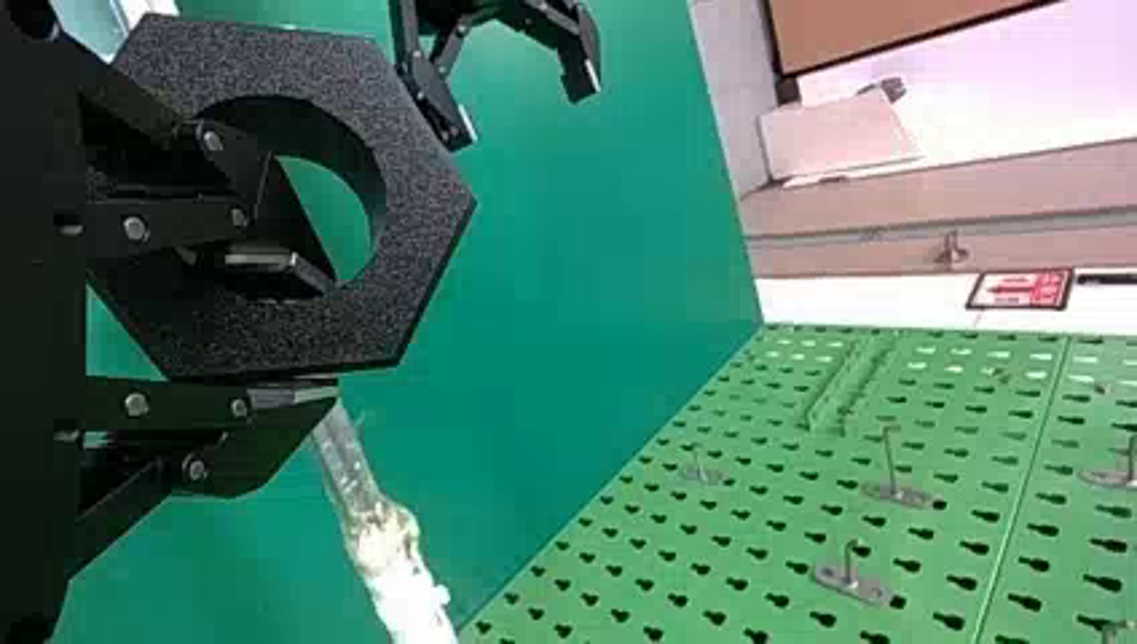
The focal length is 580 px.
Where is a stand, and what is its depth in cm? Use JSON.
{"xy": [390, 546], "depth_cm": 33.5}
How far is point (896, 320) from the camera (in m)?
1.264
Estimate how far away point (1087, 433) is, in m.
0.684
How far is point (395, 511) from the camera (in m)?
0.343
